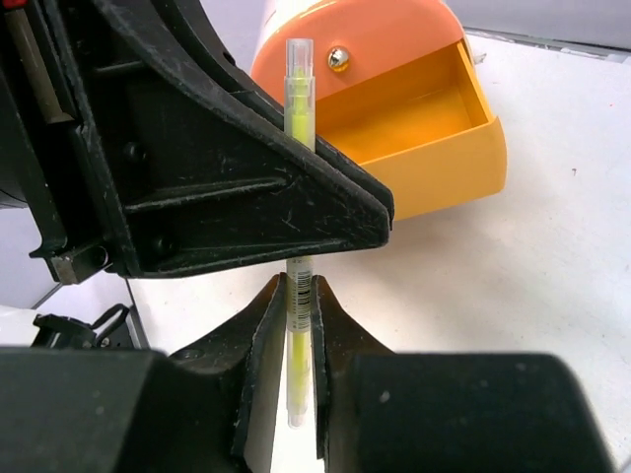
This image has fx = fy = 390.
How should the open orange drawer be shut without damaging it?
Push its front gently and evenly until it slides closed.
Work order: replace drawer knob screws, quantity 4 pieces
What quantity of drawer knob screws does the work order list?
4 pieces
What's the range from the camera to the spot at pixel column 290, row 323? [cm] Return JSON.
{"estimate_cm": 15.0}
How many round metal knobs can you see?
Just one
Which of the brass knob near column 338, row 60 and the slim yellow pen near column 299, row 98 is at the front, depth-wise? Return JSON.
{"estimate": "slim yellow pen"}
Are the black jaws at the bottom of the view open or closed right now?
They are nearly closed, pinching the slim item between them.
